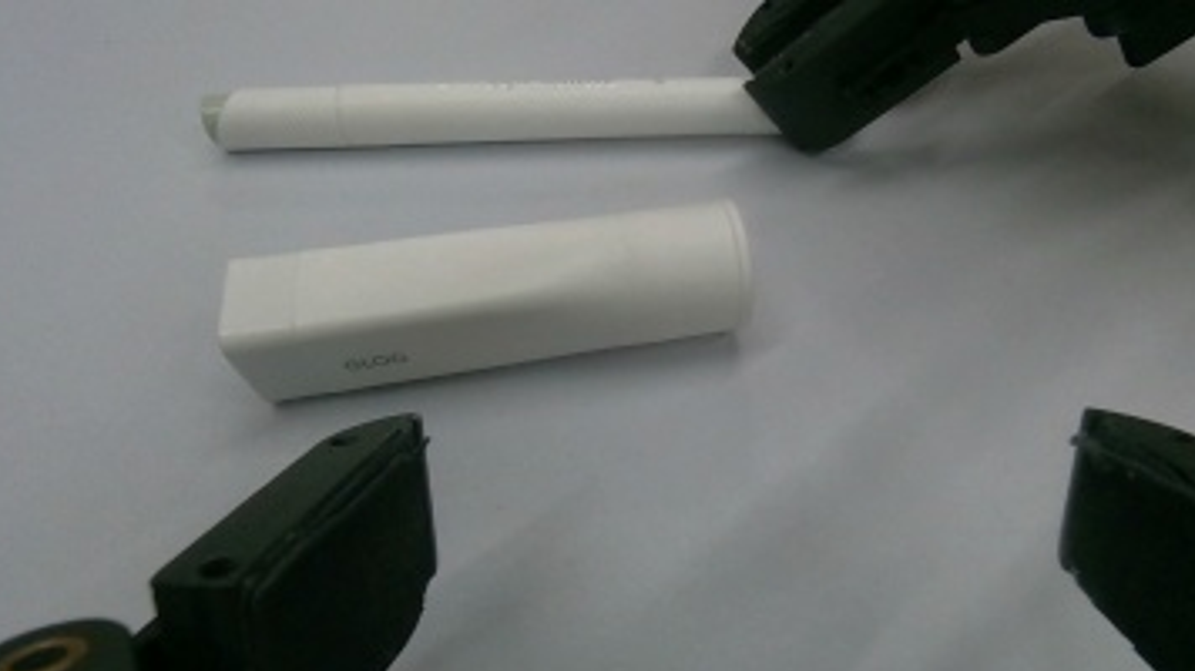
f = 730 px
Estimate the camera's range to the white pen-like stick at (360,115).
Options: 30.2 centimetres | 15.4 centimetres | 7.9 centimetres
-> 15.4 centimetres
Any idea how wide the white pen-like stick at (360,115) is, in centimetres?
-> 1.1 centimetres
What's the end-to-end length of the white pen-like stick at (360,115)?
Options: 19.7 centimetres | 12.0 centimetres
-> 12.0 centimetres
